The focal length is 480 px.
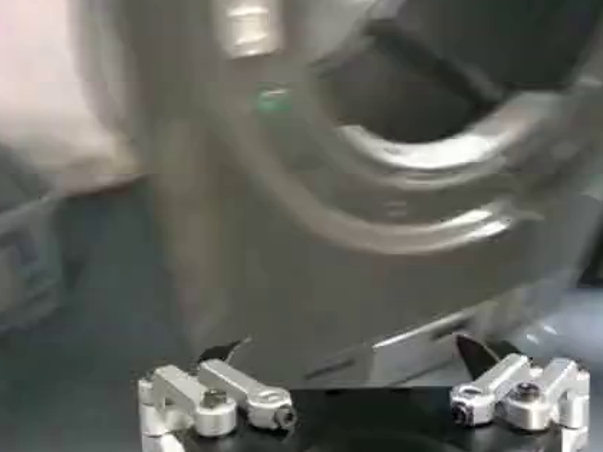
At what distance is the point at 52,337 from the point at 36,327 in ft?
0.144

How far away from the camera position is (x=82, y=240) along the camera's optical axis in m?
1.106

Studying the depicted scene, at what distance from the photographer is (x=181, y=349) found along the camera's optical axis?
2.705 feet

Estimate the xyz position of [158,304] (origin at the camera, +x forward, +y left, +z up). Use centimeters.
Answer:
(92.2, 26.9, -15.1)

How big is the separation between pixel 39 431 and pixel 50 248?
0.325m

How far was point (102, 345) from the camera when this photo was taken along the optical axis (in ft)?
2.773

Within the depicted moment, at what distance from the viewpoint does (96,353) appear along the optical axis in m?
0.830

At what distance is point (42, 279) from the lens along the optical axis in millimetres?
893

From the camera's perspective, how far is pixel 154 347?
83.4cm

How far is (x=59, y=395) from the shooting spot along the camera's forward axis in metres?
0.762

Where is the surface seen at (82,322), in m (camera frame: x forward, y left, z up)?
(0.894, 0.398, -0.177)

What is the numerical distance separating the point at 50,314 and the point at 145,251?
226 millimetres

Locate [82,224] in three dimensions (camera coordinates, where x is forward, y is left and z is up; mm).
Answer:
(1156, 512, 3)

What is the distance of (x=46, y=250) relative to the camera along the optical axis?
88.7cm

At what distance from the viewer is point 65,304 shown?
0.930m
